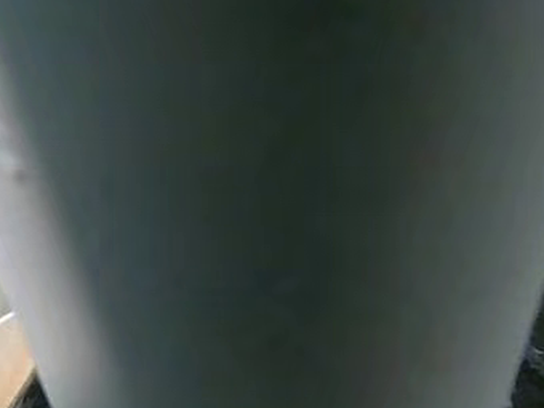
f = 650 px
Compute the depth of pixel x=471, y=128 in camera coordinates. Answer: Around 4.7 cm
What's the z-distance of pixel x=392, y=234 from the camera? Answer: Around 4.9 cm
From the viewpoint of this shot, is pixel x=245, y=127 under 8.2 cm away? Answer yes or no. Answer: Yes
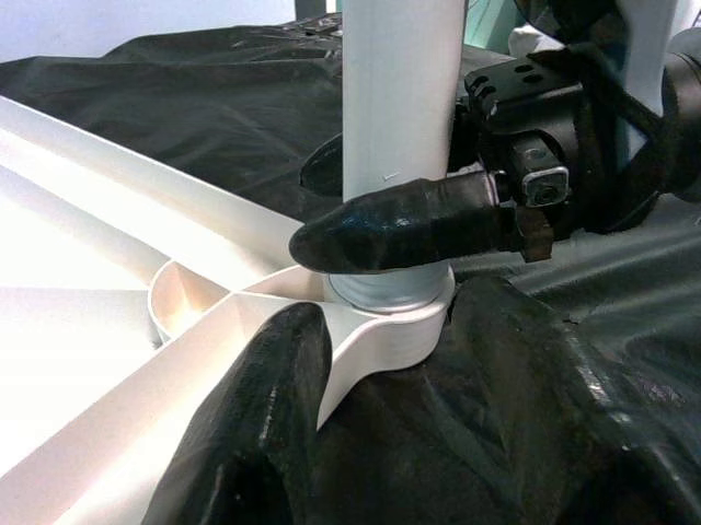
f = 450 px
Compute the depth of pixel x=274, y=224 in camera coordinates. Answer: Around 18.4 cm
What's the z-distance of pixel x=383, y=351 from the camera? Answer: Around 14.9 cm
From the viewpoint of this shot, is pixel x=112, y=269 under 35 cm away? Answer yes or no. Answer: Yes
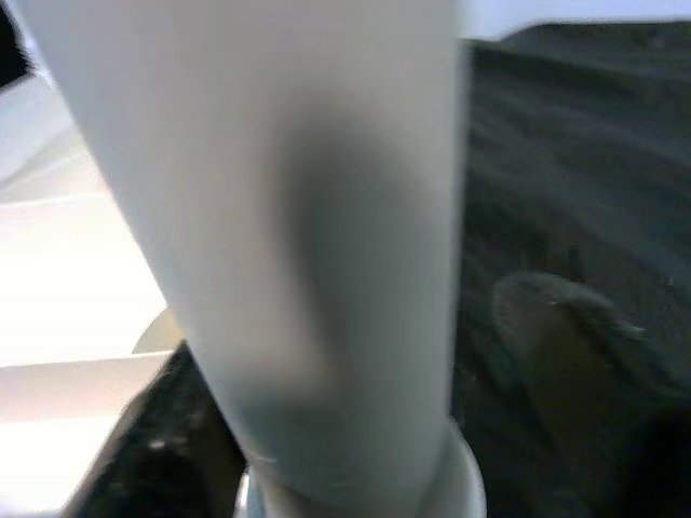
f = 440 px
Compute the depth of pixel x=295, y=445 in camera coordinates. Answer: Around 6.3 cm
What's the z-distance of pixel x=573, y=299 from the camera? Answer: Around 7.7 cm
From the viewpoint of this shot, is pixel x=202, y=42 under 7.1 cm away? Answer yes or no. Answer: Yes
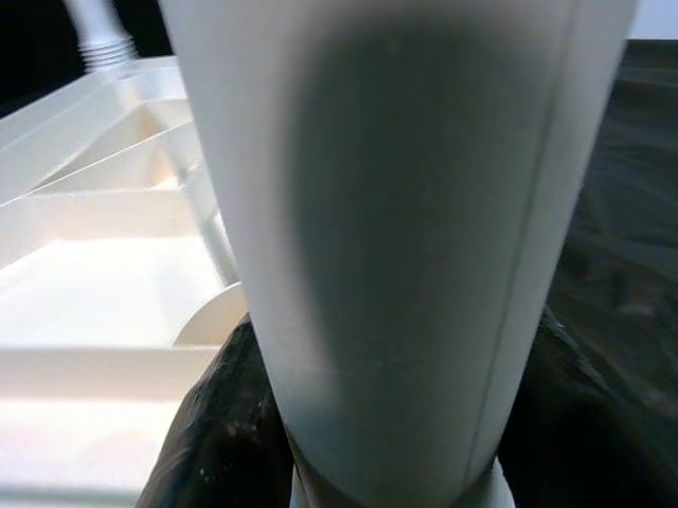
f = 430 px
Compute the depth of pixel x=471, y=142 in camera coordinates. Answer: Around 3.9 cm
What's the z-distance of pixel x=339, y=145 from the camera? Answer: Around 4.0 cm
From the viewpoint of this shot, is pixel x=409, y=489 under 8 cm away? Answer yes or no. Answer: Yes
